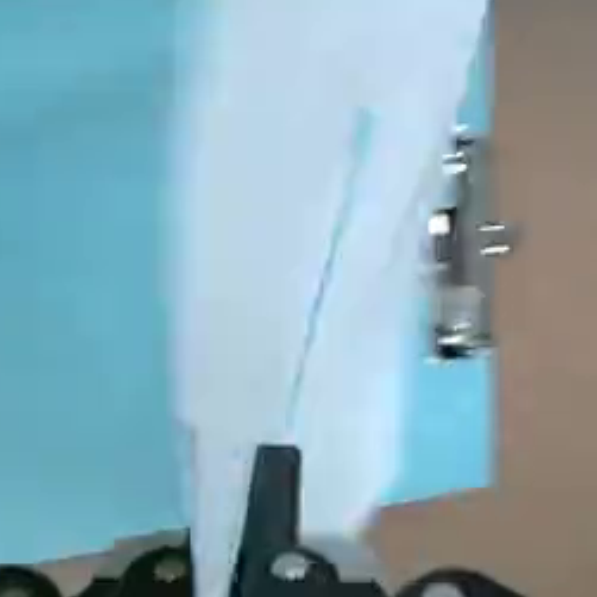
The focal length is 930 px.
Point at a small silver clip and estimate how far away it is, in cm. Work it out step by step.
Pixel: (472, 241)
Opposite edges: (468, 134), (473, 352)
Span in pixels = √((473 − 468)² + (352 − 134)²) = 218 px
Physical span ≈ 9.3 cm
Distance = focal length × physical span / span in pixels = 930 × 9.3 / 218 = 39.7 cm
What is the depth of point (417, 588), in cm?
11.0
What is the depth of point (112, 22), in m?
0.337
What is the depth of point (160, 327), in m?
0.358
